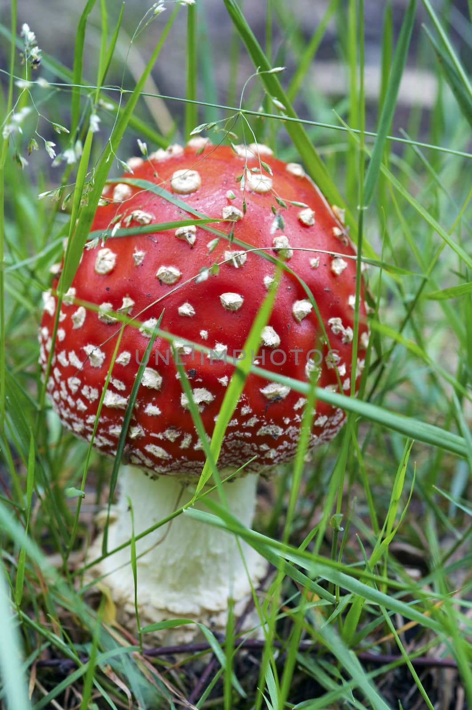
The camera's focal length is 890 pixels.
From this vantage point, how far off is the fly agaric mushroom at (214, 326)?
I'd estimate 22.5 centimeters.

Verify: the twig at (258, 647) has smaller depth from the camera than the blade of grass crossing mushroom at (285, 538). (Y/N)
N

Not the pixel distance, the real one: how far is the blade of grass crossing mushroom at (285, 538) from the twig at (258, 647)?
Roughly 8.6 centimeters in a straight line.

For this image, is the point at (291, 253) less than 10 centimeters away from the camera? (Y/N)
N

